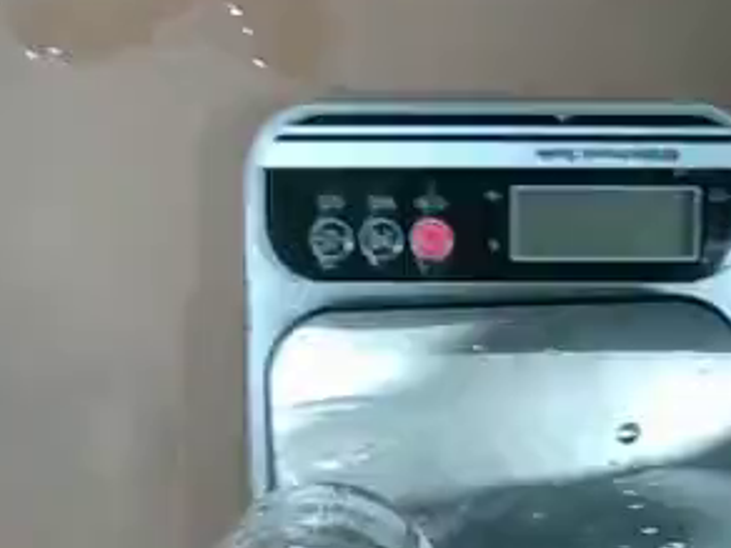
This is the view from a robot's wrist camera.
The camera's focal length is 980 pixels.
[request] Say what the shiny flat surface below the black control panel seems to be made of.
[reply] Polished metal
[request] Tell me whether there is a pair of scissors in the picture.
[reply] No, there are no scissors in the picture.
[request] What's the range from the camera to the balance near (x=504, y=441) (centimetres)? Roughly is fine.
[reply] 27
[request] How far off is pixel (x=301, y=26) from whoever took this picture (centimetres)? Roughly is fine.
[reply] 30
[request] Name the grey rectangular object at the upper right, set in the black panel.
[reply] A display screen
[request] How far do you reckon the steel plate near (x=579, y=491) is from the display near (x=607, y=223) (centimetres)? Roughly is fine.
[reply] 8
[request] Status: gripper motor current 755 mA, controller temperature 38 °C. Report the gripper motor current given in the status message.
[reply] The gripper motor current is 755 mA.
